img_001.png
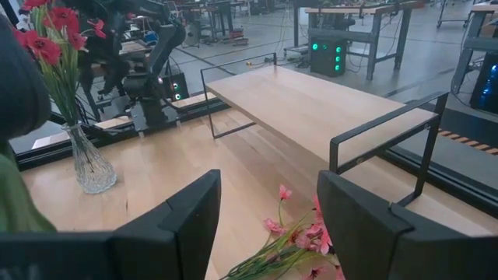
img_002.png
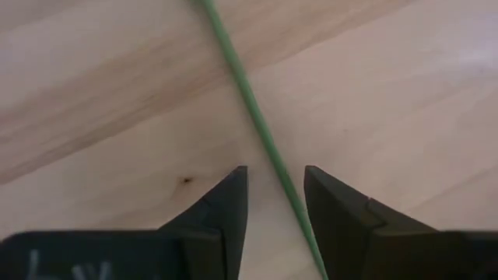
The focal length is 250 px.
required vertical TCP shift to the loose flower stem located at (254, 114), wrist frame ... up by 0.027 meters
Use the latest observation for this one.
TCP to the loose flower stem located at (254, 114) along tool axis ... 0.008 meters
